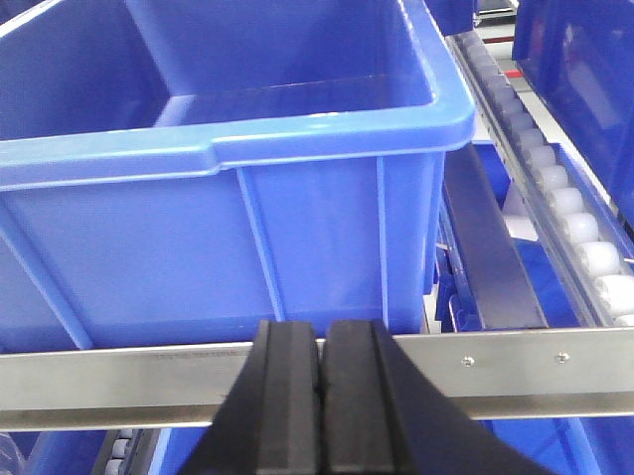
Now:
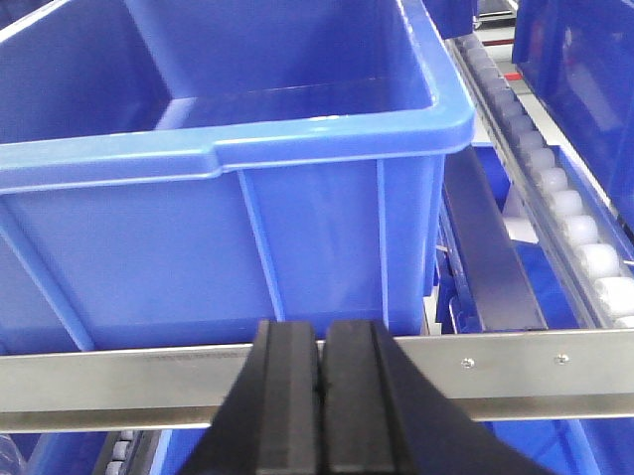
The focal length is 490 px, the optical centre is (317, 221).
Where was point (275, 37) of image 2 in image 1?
[275, 34]
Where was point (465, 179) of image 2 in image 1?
[465, 177]
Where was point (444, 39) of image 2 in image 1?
[445, 36]
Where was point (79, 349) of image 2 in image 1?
[77, 347]
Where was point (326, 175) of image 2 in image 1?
[325, 172]
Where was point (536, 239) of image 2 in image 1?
[536, 237]
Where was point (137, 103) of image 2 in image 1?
[136, 101]
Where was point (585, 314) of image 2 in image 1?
[586, 312]
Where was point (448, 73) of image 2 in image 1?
[449, 69]
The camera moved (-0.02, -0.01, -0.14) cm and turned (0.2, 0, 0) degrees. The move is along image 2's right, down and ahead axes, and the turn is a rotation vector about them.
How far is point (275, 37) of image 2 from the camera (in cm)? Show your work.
In image 1: (275, 34)
Lens distortion: small
With the camera's turn undone = (275, 34) rotated by (-0.2, 0, 0) degrees = (275, 36)
Shift in y = 36 - 37 = -1 px, too small to triangulate
Depth ≈ 63.2 cm
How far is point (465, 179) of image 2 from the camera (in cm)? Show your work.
In image 1: (465, 177)
Lens distortion: small
With the camera's turn undone = (465, 177) rotated by (-0.2, 0, 0) degrees = (465, 179)
Shift in x = 465 - 465 = 0 px, too small to triangulate
Depth ≈ 43.8 cm
